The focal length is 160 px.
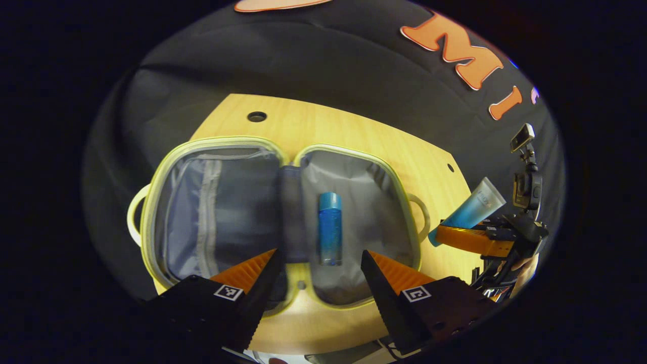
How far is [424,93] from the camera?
365mm

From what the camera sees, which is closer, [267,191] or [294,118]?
[267,191]

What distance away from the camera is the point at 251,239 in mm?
203

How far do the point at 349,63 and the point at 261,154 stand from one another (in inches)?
14.17

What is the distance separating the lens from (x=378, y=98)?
0.439 metres

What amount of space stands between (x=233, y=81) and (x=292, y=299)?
0.610 meters

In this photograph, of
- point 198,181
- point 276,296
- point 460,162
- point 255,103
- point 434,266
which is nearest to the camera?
point 276,296

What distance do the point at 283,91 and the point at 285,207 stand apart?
428 millimetres

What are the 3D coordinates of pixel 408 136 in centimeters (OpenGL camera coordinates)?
(38.0, 24.9, -62.1)

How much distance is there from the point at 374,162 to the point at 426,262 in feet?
1.088

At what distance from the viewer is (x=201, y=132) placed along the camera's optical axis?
0.311 m

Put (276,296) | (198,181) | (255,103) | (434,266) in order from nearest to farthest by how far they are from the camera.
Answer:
1. (276,296)
2. (198,181)
3. (434,266)
4. (255,103)

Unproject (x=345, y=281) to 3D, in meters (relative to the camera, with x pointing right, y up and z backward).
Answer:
(0.041, -0.195, -0.239)

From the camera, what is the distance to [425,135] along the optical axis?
0.605 meters

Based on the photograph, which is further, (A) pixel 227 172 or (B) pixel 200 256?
(A) pixel 227 172

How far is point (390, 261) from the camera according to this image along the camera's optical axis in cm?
11.2

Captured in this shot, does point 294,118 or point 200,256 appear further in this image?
point 294,118

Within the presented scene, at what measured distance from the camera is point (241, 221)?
21.4 cm

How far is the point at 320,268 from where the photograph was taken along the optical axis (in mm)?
243

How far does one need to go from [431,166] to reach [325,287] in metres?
0.629

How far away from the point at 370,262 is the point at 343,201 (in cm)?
21.5

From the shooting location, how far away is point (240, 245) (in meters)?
0.193

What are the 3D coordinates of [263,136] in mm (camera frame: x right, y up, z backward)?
(-151, 142, -375)
